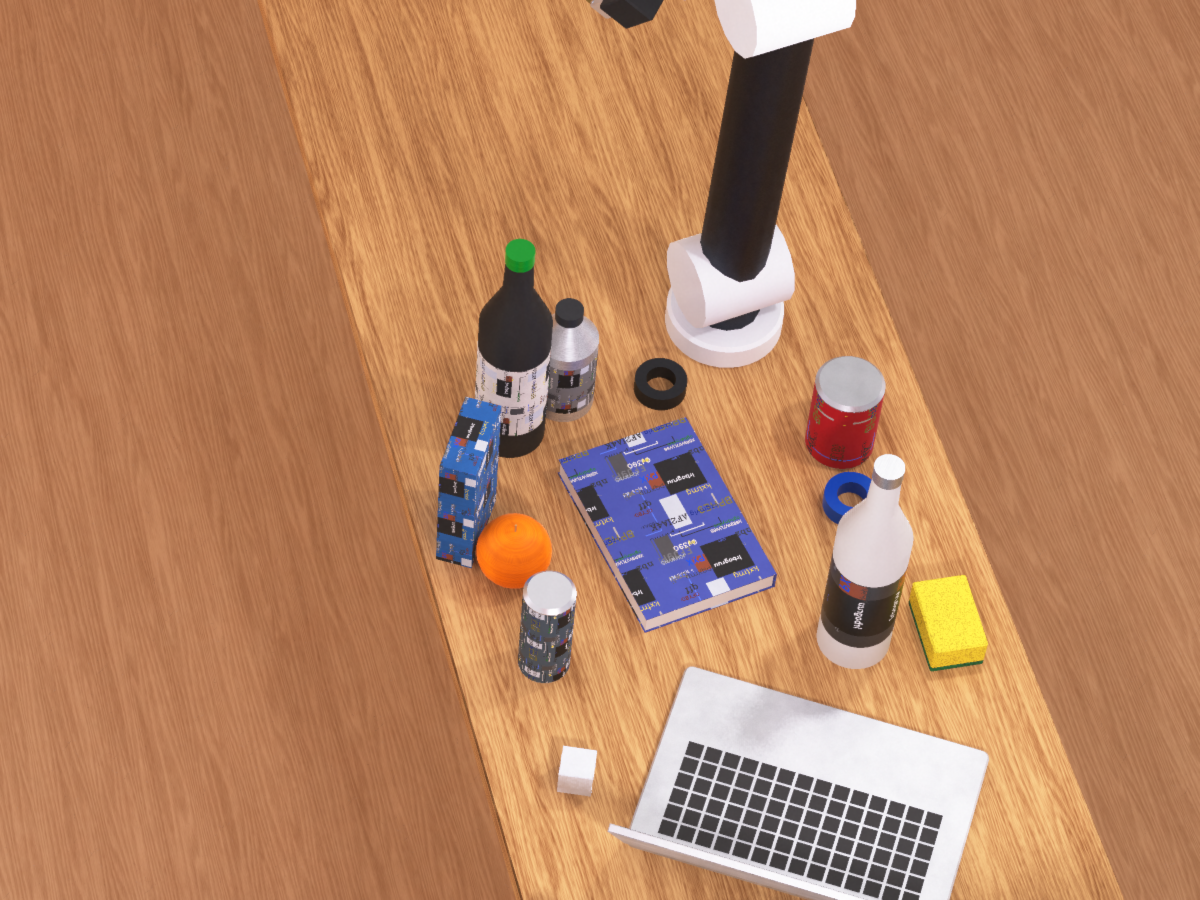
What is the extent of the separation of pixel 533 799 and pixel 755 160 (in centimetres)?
68.1

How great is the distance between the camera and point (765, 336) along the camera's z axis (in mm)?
3817

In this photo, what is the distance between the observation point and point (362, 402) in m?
4.669

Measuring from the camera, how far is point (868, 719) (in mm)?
3564

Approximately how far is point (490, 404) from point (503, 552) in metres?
0.152

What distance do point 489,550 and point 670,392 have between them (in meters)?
0.310

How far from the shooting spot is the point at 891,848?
11.403 ft

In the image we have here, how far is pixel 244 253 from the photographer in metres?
4.806

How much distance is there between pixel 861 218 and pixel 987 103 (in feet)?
0.964

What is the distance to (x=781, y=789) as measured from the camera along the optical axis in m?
3.508

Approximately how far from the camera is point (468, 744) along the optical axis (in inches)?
171.97

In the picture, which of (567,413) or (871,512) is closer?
(871,512)

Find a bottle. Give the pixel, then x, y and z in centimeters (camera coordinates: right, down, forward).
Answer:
(516, 353), at (-8.5, -9.8, 359.8)

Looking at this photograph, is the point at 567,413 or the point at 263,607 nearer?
the point at 567,413

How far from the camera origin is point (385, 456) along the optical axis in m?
4.619

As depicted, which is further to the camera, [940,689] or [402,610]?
[402,610]

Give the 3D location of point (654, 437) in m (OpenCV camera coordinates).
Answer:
(0.058, -0.013, 3.741)

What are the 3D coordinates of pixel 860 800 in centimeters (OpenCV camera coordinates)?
(25.9, 34.8, 350.6)
